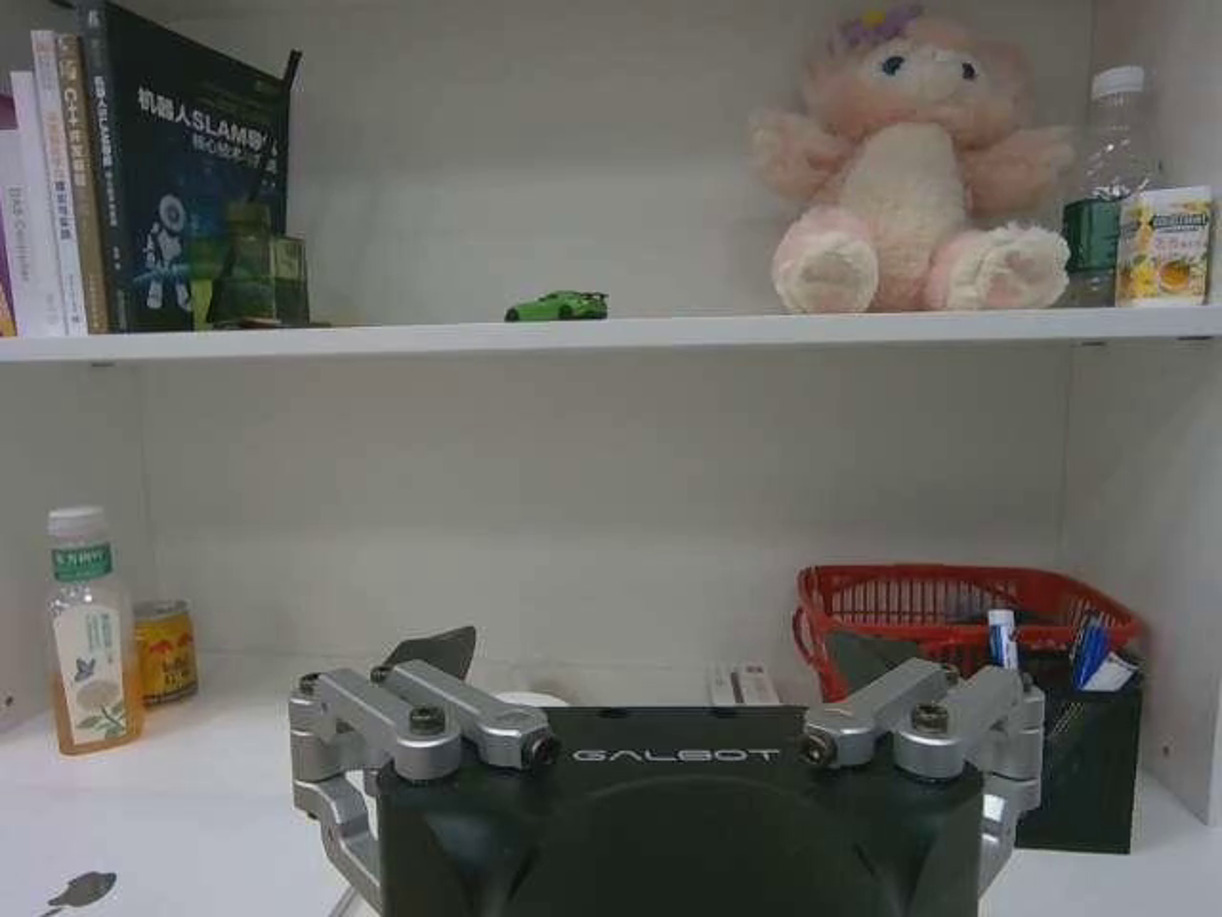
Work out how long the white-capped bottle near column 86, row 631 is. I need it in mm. 207
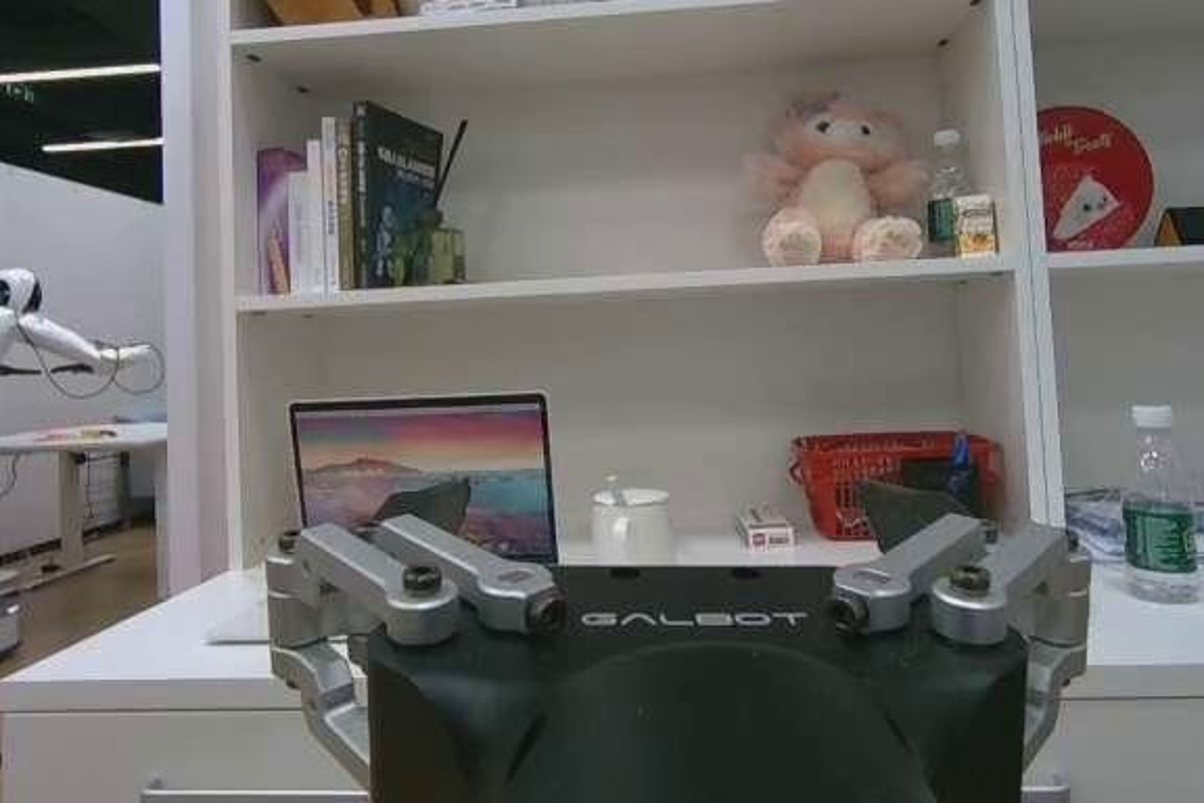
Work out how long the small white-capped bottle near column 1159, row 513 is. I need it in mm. 179
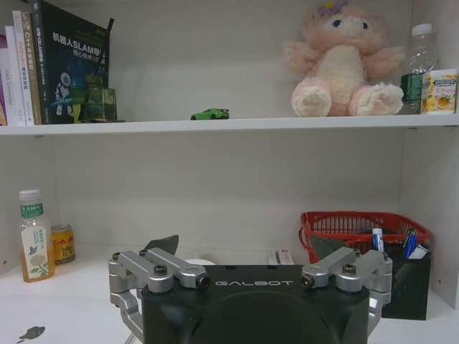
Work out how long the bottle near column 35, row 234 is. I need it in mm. 208
